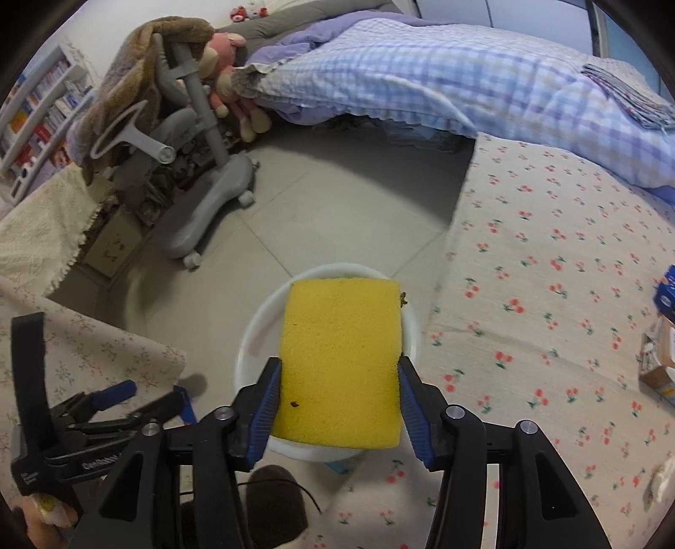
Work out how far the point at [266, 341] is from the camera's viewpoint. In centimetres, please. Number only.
28.6
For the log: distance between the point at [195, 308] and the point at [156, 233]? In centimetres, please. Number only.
52.5
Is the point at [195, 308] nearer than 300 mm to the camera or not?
no
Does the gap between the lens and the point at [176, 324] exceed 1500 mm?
no
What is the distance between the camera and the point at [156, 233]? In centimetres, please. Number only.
95.4
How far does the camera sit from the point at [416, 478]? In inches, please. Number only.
5.7
